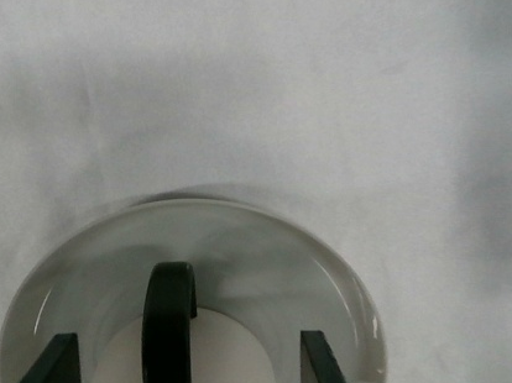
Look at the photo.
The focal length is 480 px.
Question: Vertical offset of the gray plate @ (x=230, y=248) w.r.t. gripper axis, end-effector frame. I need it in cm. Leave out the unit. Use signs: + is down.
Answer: -1.9

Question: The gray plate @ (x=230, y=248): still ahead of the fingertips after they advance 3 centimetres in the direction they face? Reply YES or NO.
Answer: YES

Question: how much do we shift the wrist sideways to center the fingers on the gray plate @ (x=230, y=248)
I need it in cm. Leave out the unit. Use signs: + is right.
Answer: +1.6

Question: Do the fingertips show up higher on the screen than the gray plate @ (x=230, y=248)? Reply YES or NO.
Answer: NO

